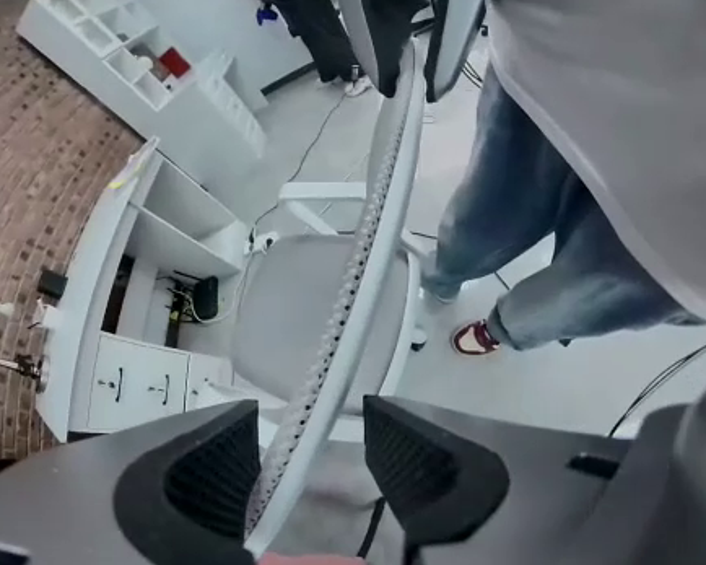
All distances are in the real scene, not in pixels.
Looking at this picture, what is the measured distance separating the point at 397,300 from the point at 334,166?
112.4cm

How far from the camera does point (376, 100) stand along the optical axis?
4.886ft

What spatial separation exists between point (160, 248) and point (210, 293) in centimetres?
39.2

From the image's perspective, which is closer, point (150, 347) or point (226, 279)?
point (150, 347)

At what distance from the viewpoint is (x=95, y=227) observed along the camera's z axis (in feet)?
2.327

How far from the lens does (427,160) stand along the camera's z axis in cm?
118.9

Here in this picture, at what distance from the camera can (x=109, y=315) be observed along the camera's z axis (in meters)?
0.876

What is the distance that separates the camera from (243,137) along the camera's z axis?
4.698 ft

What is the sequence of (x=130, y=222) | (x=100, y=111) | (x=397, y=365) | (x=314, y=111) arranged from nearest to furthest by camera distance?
(x=397, y=365) < (x=130, y=222) < (x=100, y=111) < (x=314, y=111)

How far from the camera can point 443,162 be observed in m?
1.154

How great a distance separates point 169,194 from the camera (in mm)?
1033

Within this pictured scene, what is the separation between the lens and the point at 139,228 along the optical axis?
814 mm

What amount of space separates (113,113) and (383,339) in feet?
7.008

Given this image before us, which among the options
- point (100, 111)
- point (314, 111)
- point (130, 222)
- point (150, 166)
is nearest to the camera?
point (130, 222)

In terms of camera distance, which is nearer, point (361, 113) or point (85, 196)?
point (85, 196)

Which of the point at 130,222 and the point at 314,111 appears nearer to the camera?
the point at 130,222

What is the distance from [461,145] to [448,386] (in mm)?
1136

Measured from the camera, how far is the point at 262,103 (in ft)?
6.460

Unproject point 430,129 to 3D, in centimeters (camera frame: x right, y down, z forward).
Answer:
(46.3, -85.3, 125.1)

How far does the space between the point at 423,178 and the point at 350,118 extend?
78.1cm

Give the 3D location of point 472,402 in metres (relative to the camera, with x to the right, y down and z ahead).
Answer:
(0.417, 0.406, 0.777)

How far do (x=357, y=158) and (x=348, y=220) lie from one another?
430 mm

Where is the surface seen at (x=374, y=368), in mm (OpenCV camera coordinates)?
(48, 177, 495)
